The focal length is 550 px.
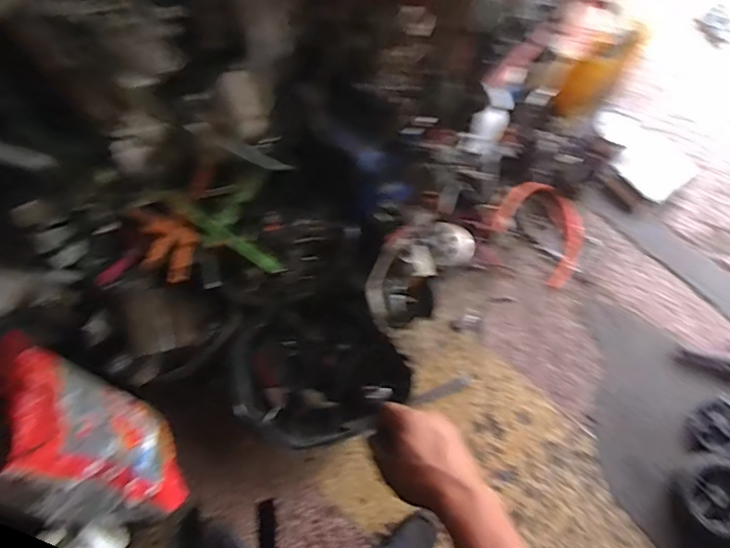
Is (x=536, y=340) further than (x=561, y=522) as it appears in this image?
Yes

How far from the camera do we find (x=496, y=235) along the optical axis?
1.522 m

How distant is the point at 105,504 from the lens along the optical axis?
1.083m

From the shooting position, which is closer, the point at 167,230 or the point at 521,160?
the point at 167,230

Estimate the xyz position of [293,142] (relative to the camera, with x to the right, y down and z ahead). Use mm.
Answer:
(-149, -278, 1162)

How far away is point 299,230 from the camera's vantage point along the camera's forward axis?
1210 millimetres

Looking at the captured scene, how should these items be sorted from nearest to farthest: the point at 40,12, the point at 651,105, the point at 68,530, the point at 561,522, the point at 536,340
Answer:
the point at 40,12 → the point at 68,530 → the point at 561,522 → the point at 536,340 → the point at 651,105

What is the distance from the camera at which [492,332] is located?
4.760ft

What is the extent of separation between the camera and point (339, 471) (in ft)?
4.302

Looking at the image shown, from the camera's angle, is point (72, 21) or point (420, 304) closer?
point (72, 21)

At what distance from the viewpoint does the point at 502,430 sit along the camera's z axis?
1.378m

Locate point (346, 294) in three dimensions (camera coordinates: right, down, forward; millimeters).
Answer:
(-44, 50, 1323)

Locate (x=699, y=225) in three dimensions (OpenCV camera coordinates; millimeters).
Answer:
(976, -142, 1566)

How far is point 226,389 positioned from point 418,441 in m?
0.899

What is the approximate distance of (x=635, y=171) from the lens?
1.543 metres

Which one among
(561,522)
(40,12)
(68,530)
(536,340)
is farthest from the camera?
(536,340)

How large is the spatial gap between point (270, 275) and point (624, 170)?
1052 millimetres

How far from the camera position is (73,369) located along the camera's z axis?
0.987 m

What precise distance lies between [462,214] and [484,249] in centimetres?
13.2

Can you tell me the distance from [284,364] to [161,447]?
0.321 m

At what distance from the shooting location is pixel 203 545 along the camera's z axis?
1.120 m

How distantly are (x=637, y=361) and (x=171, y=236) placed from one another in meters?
1.238

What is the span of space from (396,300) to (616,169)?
80.5cm
